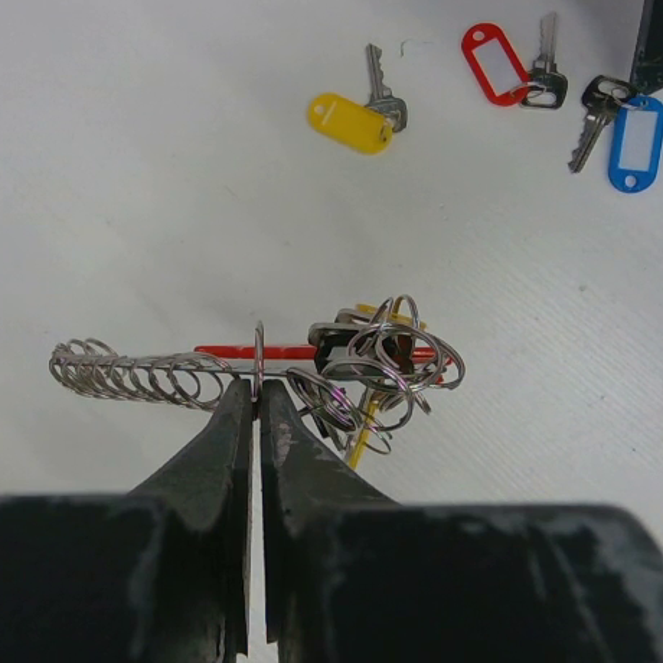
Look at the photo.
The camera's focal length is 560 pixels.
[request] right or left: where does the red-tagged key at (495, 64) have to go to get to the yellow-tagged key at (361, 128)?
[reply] left
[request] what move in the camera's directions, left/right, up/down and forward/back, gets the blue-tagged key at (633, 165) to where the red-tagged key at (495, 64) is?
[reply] left by 6.6 cm; up by 5.7 cm; forward by 1.2 cm
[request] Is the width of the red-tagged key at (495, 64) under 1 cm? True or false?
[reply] false
